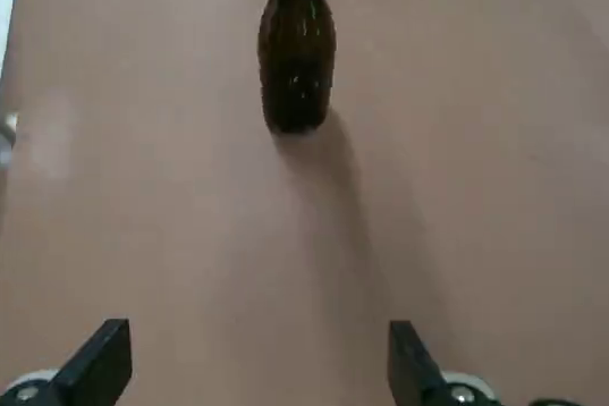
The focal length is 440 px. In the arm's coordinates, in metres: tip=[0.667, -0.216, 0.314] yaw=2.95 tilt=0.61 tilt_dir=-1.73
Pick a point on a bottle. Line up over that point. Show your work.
Bottle: at (296, 52)
Where the gripper would land: (289, 382)
Gap right in the image ≈ 0.010 m
Gap up in the image ≈ 0.300 m
Image right, in the arm's axes = (cos(yaw), sin(yaw)) = (cos(2.95), sin(2.95)) = (-0.982, 0.190)
Image up, in the arm's axes = (-sin(yaw), cos(yaw)) = (-0.190, -0.982)
Move = gap right * image right + gap up * image up = 0.010 * (-0.982, 0.190) + 0.300 * (-0.190, -0.982) = (-0.067, -0.293) m
Target = tip + move = (0.667, -0.216) + (-0.067, -0.293) = (0.600, -0.509) m
Distance to move = sqrt((-0.067)^2 + (-0.293)^2) = 0.301 m
Already lined up (within 0.02 m)? 0.301 >= 0.02, so no
